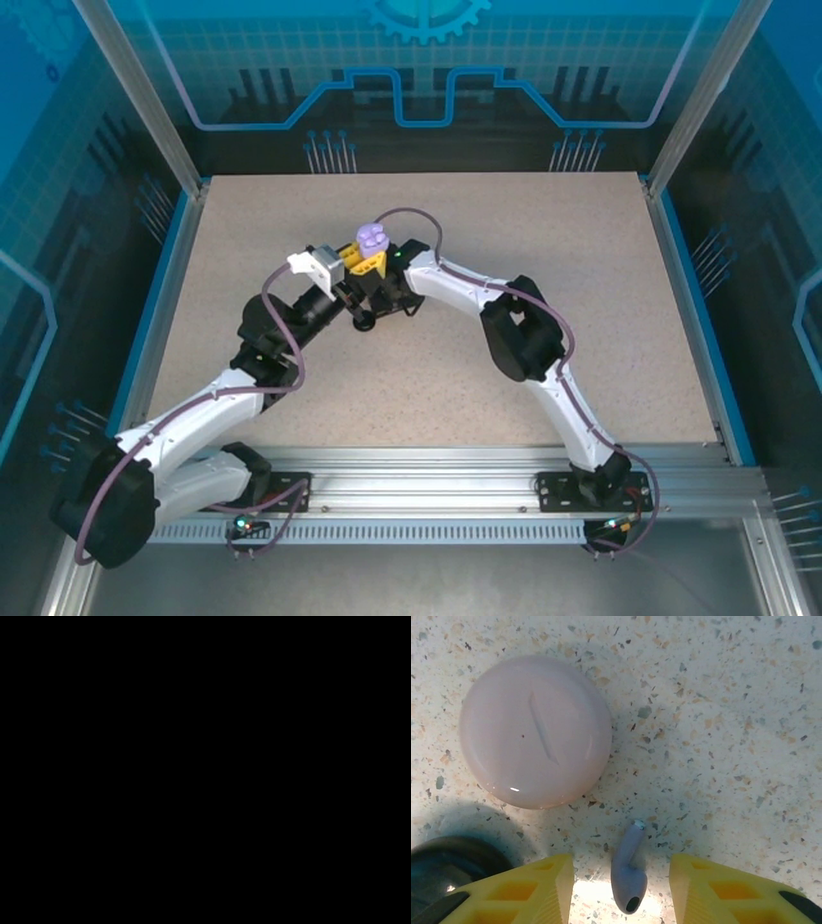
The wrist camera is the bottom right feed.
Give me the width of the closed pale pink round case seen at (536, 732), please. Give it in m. 0.049 meters
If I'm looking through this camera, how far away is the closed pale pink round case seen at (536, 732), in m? 0.076 meters
